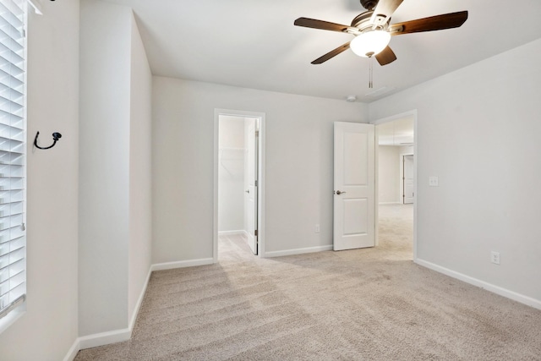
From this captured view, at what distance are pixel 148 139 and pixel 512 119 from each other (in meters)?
3.76

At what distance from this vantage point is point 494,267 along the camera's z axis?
2584 mm

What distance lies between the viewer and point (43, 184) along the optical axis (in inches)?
50.6

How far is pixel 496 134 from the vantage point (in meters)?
2.57

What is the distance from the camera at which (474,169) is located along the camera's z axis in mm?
2760

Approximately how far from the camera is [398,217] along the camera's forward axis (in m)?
7.00

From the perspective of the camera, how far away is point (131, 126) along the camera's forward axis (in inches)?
73.0

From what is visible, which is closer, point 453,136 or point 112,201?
point 112,201

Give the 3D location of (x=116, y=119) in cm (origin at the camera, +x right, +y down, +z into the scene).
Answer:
(-109, -43, 176)

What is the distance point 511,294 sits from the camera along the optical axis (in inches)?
95.6

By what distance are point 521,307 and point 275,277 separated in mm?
2317

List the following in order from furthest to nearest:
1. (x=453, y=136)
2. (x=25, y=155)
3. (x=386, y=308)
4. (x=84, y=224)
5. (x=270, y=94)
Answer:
1. (x=270, y=94)
2. (x=453, y=136)
3. (x=386, y=308)
4. (x=84, y=224)
5. (x=25, y=155)

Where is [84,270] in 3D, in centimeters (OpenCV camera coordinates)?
(-127, 61, 170)

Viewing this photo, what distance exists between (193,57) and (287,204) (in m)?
2.27

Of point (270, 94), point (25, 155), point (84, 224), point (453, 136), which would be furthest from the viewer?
point (270, 94)

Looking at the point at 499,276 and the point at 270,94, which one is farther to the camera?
the point at 270,94

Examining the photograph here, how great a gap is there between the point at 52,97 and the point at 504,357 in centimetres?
318

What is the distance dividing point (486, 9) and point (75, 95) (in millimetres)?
2961

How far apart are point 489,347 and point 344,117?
10.7ft

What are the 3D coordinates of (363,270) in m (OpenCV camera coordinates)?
(1.17, 1.12, 3.13)

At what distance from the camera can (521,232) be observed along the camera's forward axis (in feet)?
7.82

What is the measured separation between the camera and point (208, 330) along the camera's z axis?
192cm
